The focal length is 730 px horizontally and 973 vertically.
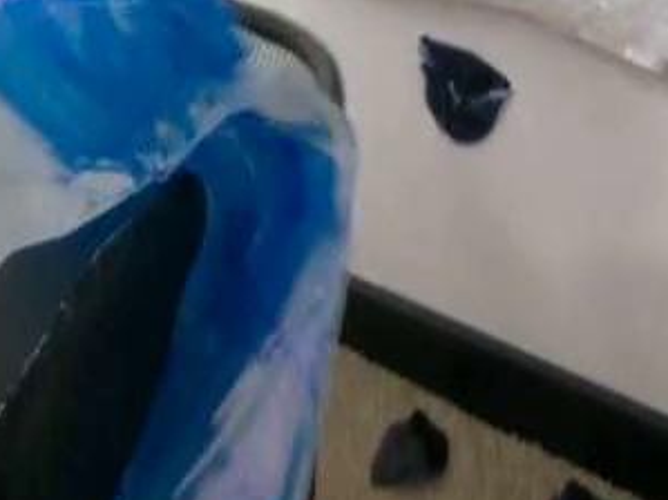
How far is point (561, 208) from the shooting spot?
43.3cm

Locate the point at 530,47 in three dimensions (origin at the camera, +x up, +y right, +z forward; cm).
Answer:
(9.0, 11.7, 41.3)

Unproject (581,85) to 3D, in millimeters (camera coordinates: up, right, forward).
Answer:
(71, 143, 399)

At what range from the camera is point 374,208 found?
1.757ft

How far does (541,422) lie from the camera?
48.2 cm

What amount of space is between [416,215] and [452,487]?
0.14 metres

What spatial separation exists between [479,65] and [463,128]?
0.04m

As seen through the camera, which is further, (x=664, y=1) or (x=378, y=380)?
(x=378, y=380)

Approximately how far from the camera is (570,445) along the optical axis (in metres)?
0.47

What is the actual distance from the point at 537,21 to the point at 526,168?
0.236ft

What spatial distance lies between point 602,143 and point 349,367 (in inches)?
9.83

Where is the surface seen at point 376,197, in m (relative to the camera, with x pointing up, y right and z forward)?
(0.029, 0.033, 0.531)

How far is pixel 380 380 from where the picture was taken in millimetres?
559

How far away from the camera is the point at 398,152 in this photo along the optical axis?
0.50m

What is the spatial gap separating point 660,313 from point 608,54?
0.396ft

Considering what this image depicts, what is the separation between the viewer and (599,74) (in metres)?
0.39

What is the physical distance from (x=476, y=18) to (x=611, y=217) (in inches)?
4.76

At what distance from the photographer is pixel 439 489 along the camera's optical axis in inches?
18.90

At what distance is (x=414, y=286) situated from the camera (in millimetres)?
532
